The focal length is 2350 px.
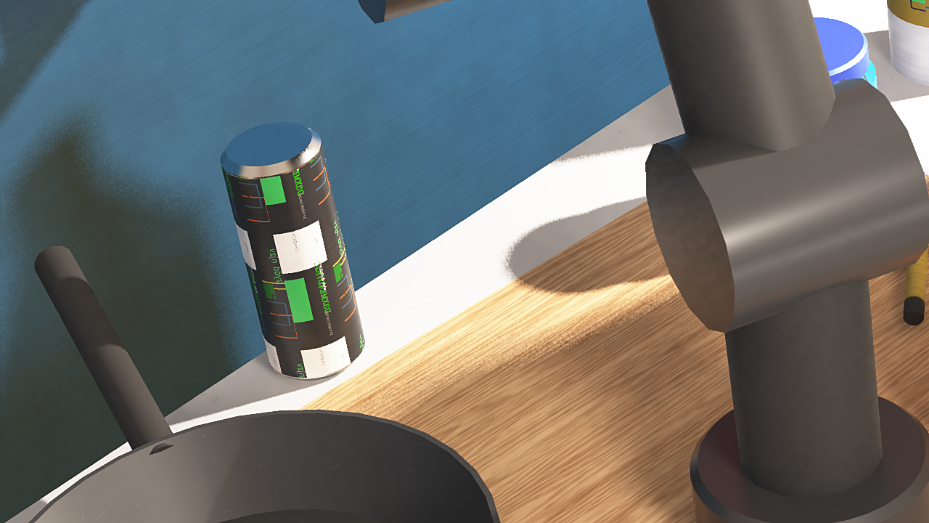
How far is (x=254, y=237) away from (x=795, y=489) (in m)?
0.322

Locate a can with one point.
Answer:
(293,250)

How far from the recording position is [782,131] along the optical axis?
973 millimetres

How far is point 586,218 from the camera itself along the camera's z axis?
1.354 meters

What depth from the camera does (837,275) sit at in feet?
3.239

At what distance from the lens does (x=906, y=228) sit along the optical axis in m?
0.985

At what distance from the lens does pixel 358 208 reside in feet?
5.505

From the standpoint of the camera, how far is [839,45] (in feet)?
4.192

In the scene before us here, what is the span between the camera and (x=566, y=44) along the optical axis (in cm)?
178.5

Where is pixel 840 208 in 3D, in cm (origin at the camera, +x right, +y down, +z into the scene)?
(15.5, -2.2, 97.1)

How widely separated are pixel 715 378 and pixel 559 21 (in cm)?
62.2

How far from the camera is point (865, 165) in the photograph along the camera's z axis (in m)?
0.975

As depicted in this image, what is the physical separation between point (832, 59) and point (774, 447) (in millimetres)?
298

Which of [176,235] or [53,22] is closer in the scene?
[53,22]

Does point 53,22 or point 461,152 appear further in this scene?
point 461,152

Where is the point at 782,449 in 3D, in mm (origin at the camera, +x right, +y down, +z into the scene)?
(141, 83, 1043)

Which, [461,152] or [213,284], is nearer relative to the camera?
[213,284]

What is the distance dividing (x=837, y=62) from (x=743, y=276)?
1.079 feet
